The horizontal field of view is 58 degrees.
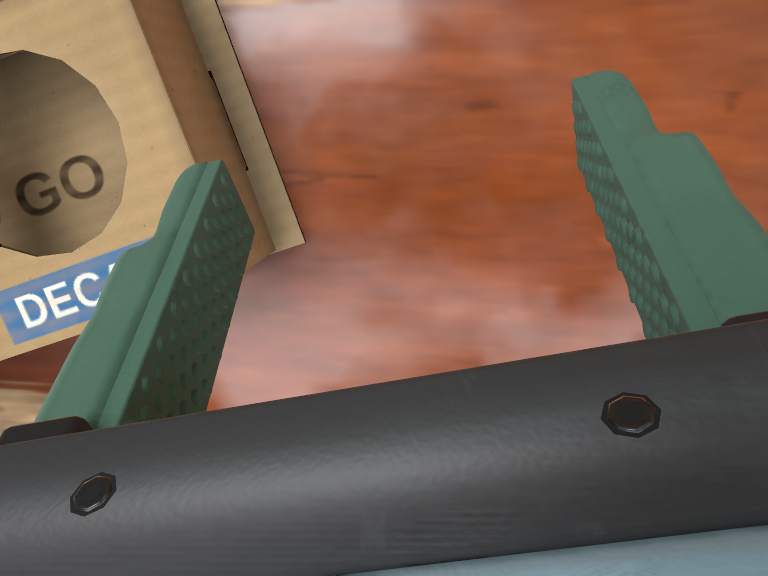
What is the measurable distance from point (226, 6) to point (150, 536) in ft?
0.863

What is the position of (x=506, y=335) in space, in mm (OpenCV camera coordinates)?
(53, 20, 300)

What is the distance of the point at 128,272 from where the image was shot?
12.2cm

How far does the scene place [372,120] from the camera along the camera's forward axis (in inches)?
11.27

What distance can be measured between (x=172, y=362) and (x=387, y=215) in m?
0.192

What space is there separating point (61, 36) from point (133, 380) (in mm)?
186

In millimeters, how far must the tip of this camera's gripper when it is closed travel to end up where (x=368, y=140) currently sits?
142

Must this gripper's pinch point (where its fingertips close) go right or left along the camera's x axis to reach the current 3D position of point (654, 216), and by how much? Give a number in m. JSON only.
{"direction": "right", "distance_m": 0.035}

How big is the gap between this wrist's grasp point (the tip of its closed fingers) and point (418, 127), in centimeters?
14.0

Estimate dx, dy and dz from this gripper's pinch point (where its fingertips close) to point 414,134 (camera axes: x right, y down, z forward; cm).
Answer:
(0.9, -3.5, 13.5)

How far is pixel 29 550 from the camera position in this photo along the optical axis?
64mm

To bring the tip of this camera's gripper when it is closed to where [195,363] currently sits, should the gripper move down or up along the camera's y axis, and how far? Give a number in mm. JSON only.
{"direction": "down", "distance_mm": 40}

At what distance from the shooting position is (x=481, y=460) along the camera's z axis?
0.059 metres

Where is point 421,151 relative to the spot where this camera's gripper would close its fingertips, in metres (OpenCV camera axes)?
(0.012, -0.029, 0.137)

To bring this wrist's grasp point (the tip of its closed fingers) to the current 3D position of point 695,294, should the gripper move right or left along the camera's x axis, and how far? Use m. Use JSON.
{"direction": "right", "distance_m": 0.035}

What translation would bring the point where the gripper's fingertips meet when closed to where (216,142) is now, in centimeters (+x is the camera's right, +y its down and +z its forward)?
(-6.8, -2.9, 12.0)

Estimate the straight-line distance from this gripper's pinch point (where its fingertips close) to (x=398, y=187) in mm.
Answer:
142

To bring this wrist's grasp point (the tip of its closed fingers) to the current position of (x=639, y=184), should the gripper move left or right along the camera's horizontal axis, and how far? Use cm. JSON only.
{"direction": "right", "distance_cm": 3.5}

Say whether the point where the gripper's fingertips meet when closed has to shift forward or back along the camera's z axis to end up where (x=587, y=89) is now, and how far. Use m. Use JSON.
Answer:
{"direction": "back", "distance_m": 0.018}

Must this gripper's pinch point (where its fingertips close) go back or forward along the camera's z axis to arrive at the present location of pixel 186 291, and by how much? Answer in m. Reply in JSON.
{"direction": "back", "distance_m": 0.029}
